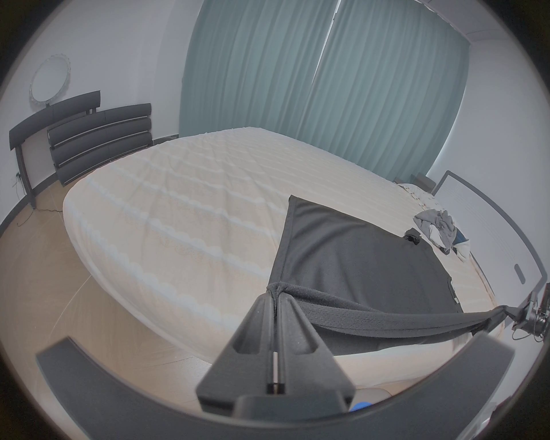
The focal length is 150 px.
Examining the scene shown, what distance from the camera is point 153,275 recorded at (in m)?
0.150

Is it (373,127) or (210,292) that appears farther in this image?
(373,127)

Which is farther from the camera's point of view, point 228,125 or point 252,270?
point 228,125

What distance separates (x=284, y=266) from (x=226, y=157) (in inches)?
16.70

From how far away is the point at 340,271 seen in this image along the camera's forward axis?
0.218m

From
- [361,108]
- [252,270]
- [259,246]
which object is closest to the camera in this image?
[252,270]

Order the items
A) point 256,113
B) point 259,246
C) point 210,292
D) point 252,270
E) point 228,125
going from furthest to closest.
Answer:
point 228,125, point 256,113, point 259,246, point 252,270, point 210,292

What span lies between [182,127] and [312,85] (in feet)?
5.874

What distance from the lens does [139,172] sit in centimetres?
27.8

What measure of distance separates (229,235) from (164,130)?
2271mm

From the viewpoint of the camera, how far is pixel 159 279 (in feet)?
0.492

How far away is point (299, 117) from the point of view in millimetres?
1352

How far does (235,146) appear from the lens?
60.6cm

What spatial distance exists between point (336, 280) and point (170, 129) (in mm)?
2467

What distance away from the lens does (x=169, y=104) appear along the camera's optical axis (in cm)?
134.1

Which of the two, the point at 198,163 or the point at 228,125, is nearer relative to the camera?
the point at 198,163

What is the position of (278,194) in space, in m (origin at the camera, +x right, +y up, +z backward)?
(0.011, 0.065, -0.370)

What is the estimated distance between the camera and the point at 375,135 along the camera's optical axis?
48.64 inches

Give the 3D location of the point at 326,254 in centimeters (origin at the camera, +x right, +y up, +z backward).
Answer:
(8.8, -5.7, -24.0)

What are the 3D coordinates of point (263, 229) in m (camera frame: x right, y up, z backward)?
(-0.019, -0.016, -0.264)

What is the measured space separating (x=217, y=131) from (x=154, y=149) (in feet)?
1.540

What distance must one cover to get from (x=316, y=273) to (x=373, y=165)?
174.7cm

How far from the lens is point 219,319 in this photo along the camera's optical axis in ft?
0.468
